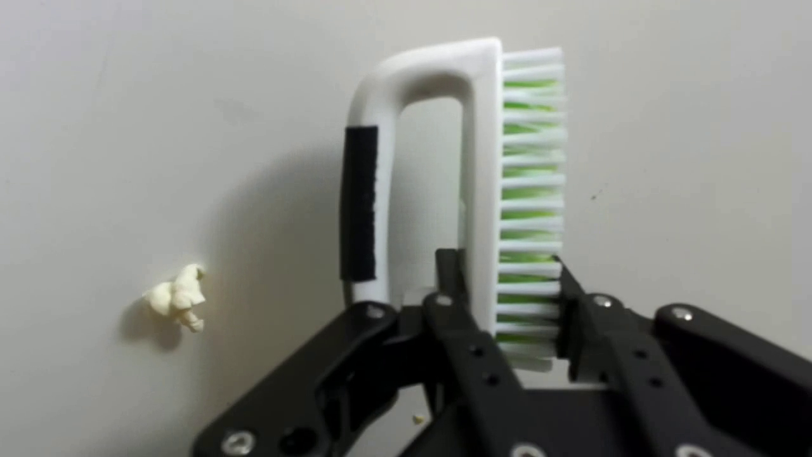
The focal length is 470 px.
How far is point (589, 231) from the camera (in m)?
0.199
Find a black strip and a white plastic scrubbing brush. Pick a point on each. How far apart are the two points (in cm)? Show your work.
Black strip: pixel (356, 224), depth ≈ 13.7 cm
White plastic scrubbing brush: pixel (505, 86), depth ≈ 13.5 cm
Gap in the image plane ≈ 5.9 cm
Depth gap = 13.7 - 13.5 = 0.2 cm
Straight-line distance = √(gap in the image plane² + depth gap²) = √(5.9² + 0.2²) = 5.9 cm
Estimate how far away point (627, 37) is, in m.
0.178
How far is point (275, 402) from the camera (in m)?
0.089
